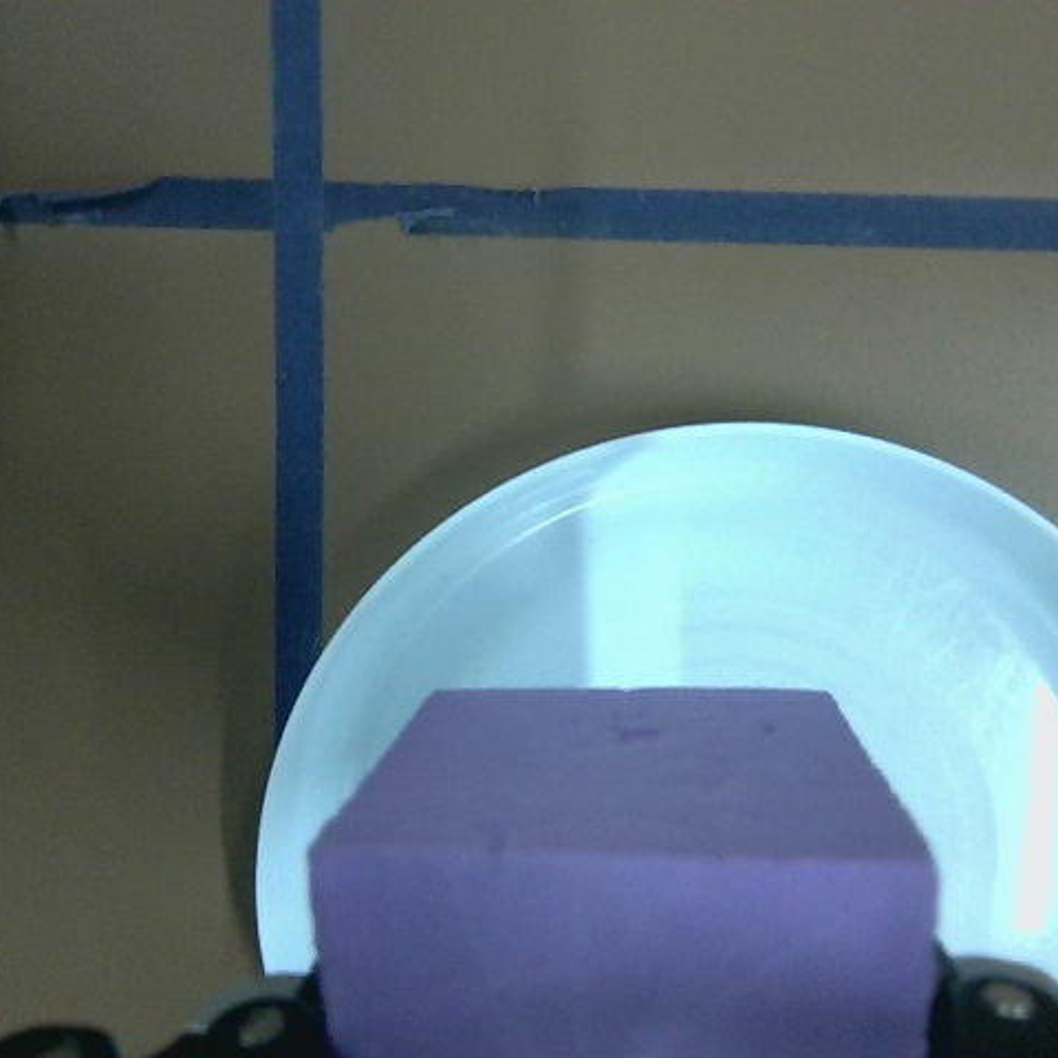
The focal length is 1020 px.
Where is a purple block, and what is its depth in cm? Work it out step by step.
Location: (567, 871)
Opposite edges: (311, 873), (935, 873)
Apparent size = 935 − 311 = 624 px
True size ≈ 6.6 cm
Distance from the camera = focal length × true size ÷ apparent size = 1020 × 6.6 ÷ 624 = 10.8 cm
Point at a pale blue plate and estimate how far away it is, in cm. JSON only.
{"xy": [739, 552], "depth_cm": 20.8}
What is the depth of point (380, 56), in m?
0.202
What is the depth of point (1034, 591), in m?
0.203
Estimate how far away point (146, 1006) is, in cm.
22.9
